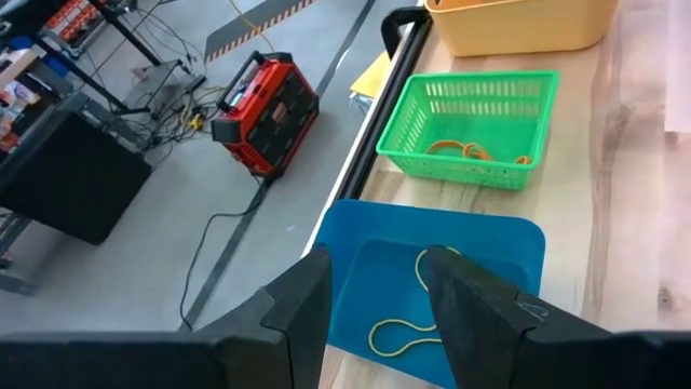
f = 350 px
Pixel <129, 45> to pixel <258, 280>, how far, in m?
Around 3.490 metres.
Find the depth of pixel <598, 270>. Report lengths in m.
About 0.273 metres.
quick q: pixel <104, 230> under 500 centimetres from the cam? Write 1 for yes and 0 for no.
1
